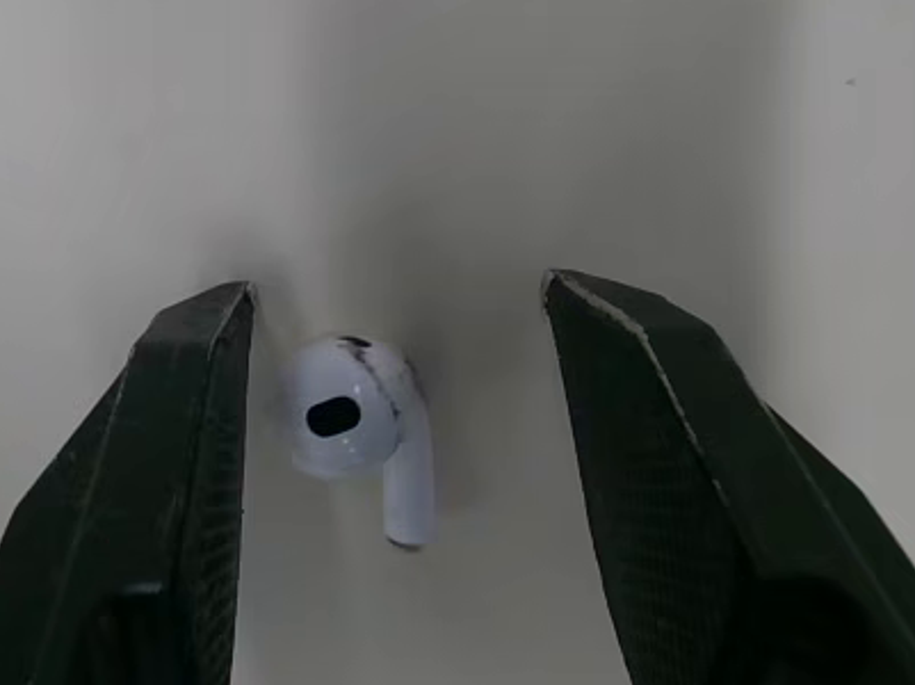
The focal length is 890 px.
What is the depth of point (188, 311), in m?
0.08
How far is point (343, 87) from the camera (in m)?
0.09
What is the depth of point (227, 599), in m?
0.07
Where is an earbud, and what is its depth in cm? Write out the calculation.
Pixel: (357, 407)
Endpoints: (295, 453), (429, 434)
Size in the image = sqrt((429 - 295)^2 + (453 - 434)^2) = 135 px
True size: about 1.6 cm
Depth = focal length * true size / size in the image = 890 * 1.6 / 135 = 10.5 cm
